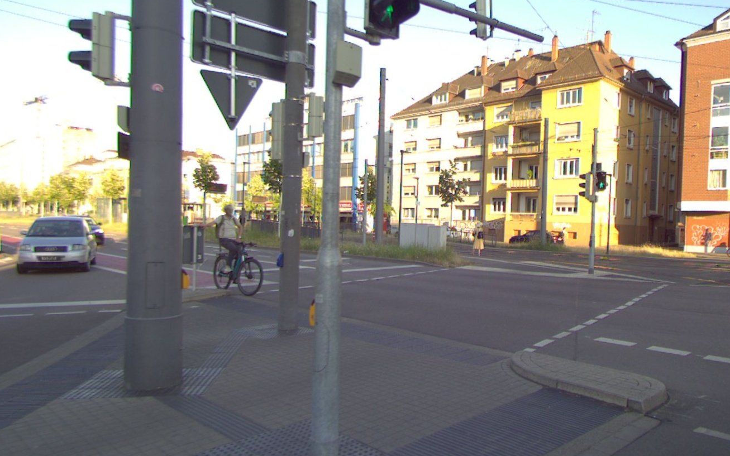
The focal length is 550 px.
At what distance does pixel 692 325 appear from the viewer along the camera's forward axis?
809cm

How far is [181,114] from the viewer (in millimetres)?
5378

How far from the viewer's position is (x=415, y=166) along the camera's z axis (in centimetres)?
7036

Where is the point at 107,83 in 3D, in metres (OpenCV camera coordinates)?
(-2.28, -1.25, 5.26)

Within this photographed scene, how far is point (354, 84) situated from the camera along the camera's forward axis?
334 cm

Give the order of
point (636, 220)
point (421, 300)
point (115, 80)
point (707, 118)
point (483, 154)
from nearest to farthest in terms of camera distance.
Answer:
point (115, 80) → point (421, 300) → point (707, 118) → point (636, 220) → point (483, 154)

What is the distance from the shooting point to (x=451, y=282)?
45.4 feet

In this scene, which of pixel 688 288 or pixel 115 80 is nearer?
pixel 115 80

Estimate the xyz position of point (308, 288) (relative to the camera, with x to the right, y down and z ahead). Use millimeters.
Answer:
(-1216, 1294, 12527)

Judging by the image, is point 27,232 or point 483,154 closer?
point 27,232

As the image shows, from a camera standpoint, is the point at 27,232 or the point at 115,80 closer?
the point at 115,80

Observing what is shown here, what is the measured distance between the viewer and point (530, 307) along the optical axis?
983cm

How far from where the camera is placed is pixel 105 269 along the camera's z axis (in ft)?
56.6

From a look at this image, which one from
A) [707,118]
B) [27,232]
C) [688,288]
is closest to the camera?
[688,288]

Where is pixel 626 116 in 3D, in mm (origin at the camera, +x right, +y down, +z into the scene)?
(25211, -10288, 51071)

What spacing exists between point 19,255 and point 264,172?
16964 mm

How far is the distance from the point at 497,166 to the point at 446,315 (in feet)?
183

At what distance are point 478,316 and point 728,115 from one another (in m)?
42.3

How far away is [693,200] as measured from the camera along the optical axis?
42117mm

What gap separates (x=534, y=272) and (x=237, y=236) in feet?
29.3

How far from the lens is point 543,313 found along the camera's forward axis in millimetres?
9213

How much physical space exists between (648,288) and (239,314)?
958cm

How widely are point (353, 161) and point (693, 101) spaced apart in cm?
4647
